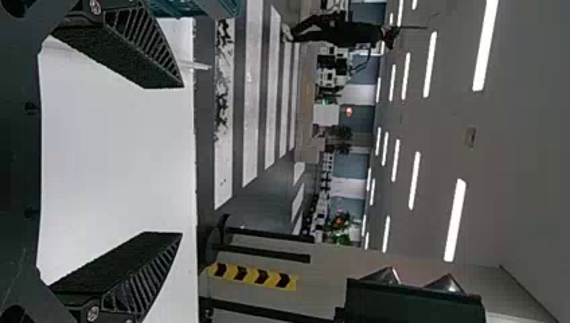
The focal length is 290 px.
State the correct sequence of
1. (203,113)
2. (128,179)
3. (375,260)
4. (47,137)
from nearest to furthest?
(47,137), (128,179), (203,113), (375,260)

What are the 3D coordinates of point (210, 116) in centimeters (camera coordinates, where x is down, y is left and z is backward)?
(-35.4, 60.5, -236.1)

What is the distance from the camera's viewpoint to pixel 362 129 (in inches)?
512.62

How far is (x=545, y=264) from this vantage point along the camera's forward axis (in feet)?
7.40

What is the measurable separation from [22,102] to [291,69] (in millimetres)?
5540

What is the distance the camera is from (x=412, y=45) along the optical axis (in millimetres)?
7618

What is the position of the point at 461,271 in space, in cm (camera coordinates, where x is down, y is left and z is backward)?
(104.2, -165.5, -271.0)

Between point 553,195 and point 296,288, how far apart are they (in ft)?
6.99

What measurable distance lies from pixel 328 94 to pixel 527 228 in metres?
8.05

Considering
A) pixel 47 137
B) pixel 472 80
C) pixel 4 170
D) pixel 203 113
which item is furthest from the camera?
pixel 472 80

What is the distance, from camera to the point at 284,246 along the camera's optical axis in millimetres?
3138

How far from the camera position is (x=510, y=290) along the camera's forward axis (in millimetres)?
2427

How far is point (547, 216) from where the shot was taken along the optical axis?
2268 mm

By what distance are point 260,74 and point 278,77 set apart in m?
0.99

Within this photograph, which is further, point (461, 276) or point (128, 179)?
point (461, 276)

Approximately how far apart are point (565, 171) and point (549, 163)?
173 mm

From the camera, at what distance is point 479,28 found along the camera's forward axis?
3778mm

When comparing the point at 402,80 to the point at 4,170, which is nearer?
the point at 4,170

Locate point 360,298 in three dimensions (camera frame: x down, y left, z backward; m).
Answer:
(0.778, -0.427, -1.636)

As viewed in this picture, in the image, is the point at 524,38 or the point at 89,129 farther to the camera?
the point at 524,38

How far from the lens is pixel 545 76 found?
2436mm

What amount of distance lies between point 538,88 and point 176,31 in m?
3.13

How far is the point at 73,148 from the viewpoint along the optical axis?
0.36 m
